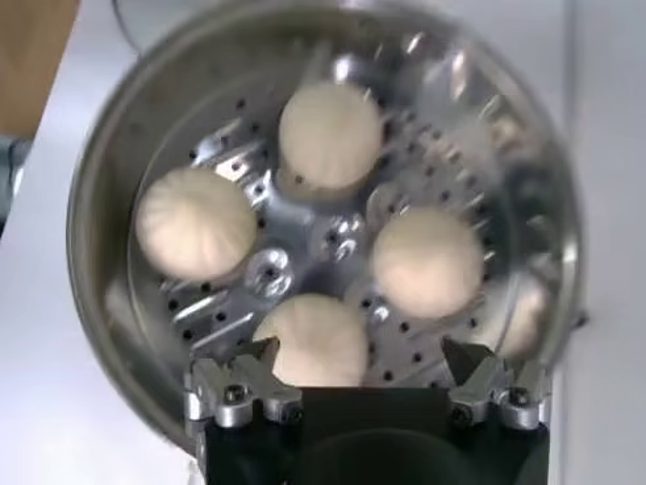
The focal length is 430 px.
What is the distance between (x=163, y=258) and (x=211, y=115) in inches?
4.89

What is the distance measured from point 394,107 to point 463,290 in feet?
0.501

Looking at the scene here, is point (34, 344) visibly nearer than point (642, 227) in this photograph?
Yes

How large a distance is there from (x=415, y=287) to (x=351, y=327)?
1.90 inches

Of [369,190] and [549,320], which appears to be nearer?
[549,320]

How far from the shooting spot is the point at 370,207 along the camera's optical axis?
1.058ft

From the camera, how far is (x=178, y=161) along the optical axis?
0.327 metres

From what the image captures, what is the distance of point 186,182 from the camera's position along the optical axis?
0.272m

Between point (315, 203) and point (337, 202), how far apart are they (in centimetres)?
1.7

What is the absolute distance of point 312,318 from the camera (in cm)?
26.6

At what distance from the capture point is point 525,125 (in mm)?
269

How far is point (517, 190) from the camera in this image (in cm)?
28.4

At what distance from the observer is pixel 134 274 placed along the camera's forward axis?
296 millimetres

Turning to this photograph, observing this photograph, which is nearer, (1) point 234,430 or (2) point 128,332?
(1) point 234,430

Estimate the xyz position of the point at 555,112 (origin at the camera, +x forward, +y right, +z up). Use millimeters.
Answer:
(523, 291, 162)

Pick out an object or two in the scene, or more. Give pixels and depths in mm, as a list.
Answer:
- steamer [536, 198]: 269 mm

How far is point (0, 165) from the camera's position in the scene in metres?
1.042

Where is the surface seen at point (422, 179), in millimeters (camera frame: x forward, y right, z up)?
(327, 77, 48)
